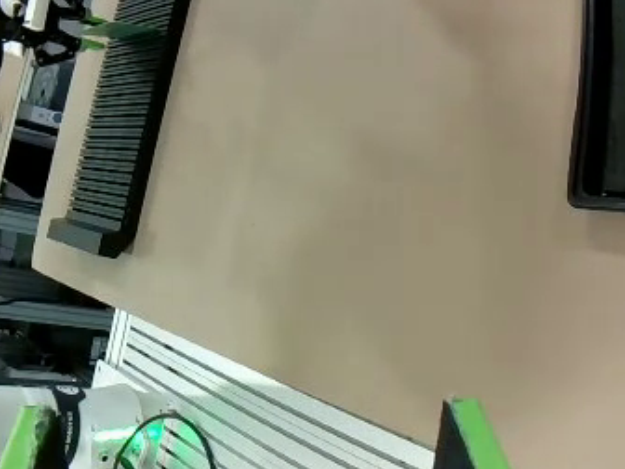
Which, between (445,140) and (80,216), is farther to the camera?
(80,216)

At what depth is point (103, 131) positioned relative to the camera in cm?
92.1

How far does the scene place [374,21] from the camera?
61.7 centimetres

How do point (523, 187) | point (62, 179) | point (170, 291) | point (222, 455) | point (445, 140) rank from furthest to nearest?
point (62, 179)
point (222, 455)
point (170, 291)
point (445, 140)
point (523, 187)

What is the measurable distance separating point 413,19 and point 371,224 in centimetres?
19.0

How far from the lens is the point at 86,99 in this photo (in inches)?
39.75

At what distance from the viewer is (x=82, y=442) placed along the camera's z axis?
0.93 meters

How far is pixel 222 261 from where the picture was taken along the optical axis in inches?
28.20

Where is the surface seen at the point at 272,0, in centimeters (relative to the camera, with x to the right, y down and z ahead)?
(-4.1, -26.7, 73.3)

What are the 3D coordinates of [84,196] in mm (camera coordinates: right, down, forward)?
(-325, -55, 916)

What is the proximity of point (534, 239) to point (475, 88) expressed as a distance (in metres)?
0.14

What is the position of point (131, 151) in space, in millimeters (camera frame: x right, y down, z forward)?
(-237, -109, 852)

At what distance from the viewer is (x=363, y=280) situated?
1.900ft

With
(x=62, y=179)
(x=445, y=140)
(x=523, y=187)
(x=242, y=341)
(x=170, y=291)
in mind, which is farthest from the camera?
(x=62, y=179)

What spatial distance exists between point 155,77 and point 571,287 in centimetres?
60.5

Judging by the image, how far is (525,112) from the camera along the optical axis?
49.3 centimetres

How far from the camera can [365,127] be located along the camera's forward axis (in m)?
0.61

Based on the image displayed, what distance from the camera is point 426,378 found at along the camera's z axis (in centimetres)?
51.6

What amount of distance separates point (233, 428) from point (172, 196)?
0.33 meters

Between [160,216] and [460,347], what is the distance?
451 mm

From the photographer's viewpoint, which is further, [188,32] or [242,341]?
[188,32]

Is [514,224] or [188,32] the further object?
[188,32]

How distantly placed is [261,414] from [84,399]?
31.1cm
